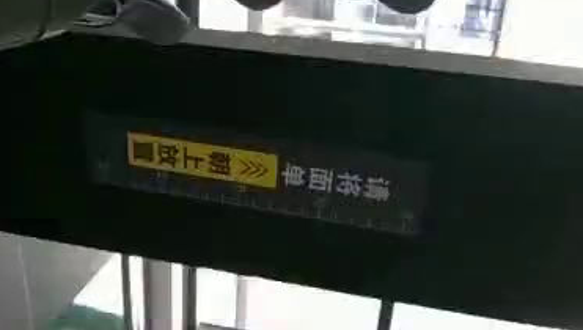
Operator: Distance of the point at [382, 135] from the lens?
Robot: 14.5 inches.
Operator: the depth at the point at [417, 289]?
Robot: 15.8 inches.
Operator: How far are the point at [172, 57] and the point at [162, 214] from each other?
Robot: 3.9 inches.
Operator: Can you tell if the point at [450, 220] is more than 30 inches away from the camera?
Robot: No.
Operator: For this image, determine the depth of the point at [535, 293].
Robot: 15.2 inches.
